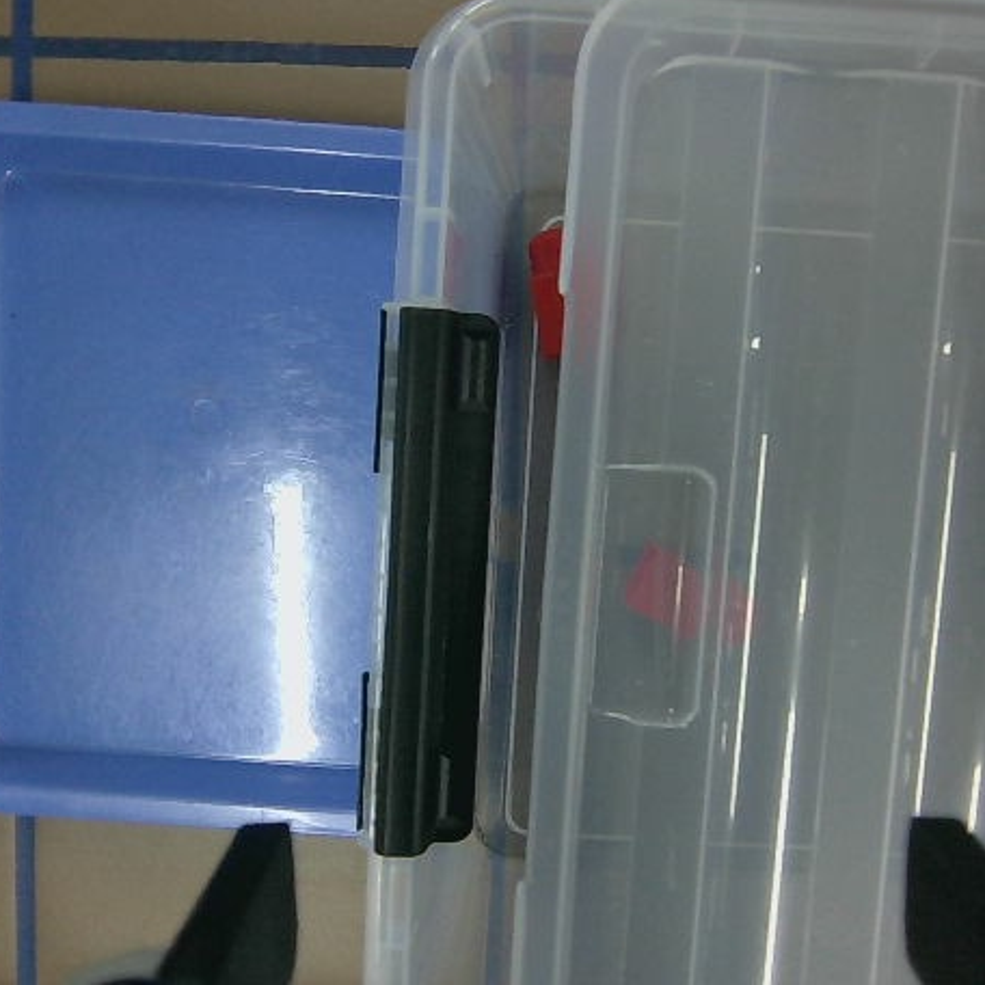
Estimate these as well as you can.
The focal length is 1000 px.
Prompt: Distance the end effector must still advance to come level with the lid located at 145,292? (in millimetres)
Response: 339 millimetres.

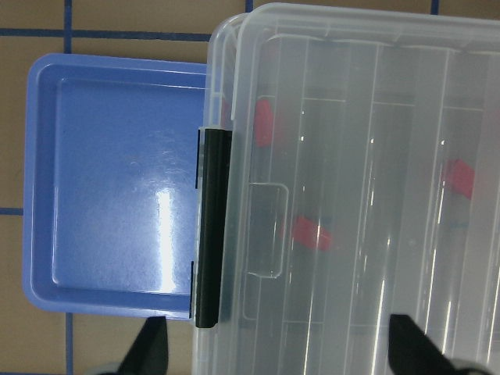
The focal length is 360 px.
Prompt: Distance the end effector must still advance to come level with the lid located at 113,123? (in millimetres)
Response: 337 millimetres.

